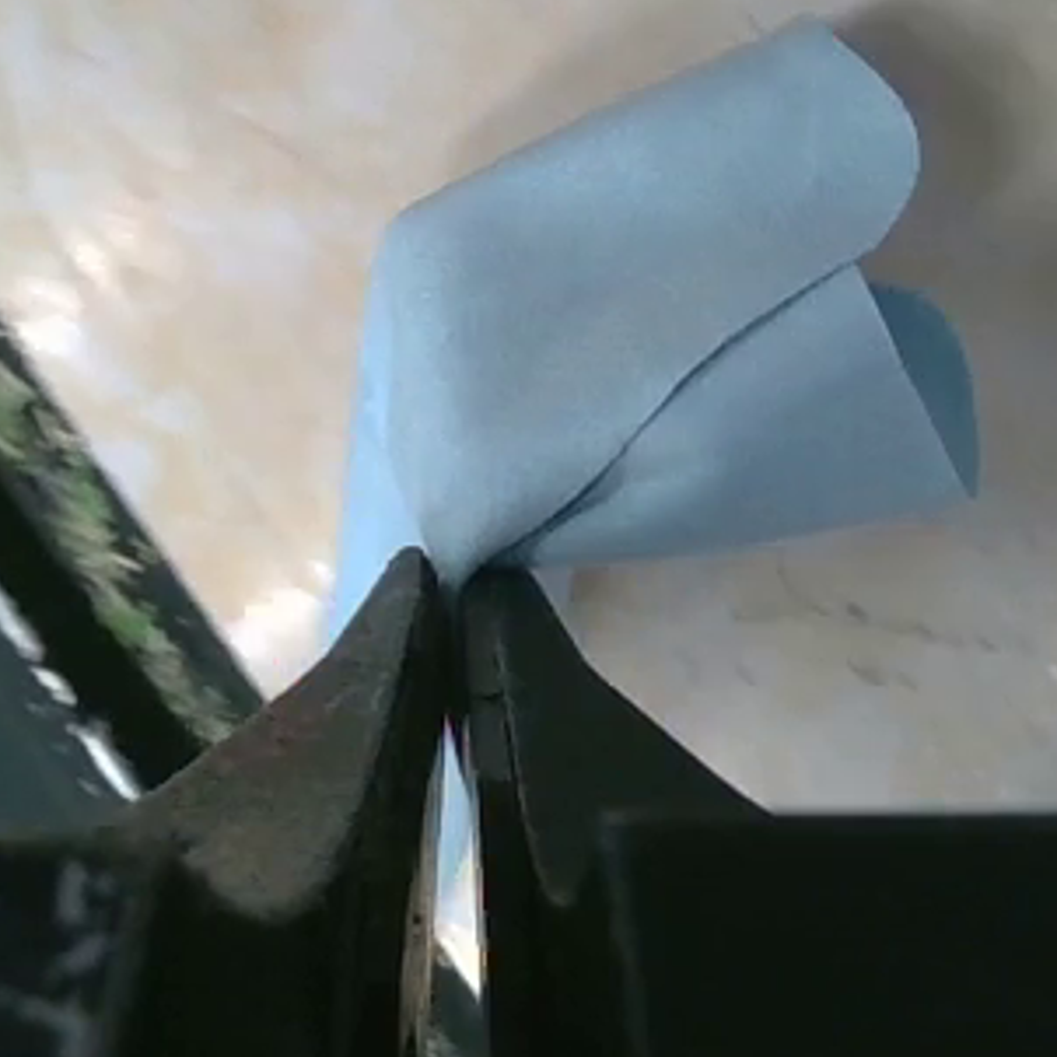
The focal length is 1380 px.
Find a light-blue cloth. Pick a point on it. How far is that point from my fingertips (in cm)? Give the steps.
Where the fingertips would meet: pixel (462, 576), depth ≈ 14.9 cm
Light-blue cloth: pixel (631, 351), depth ≈ 13.3 cm
Forward = object depth - fingertip depth = 13.3 - 14.9 = -1.6 cm
Right of the fingertips ≈ 1.7 cm
Down from the fingertips ≈ -2.4 cm
Total distance = sqrt(forward^2 + right^2 + down^2) = sqrt((-1.6)^2 + 1.7^2 + (-2.4)^2) = 3.3 cm
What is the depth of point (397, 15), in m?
0.175
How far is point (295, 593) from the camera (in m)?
0.214
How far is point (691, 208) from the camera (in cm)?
13.7
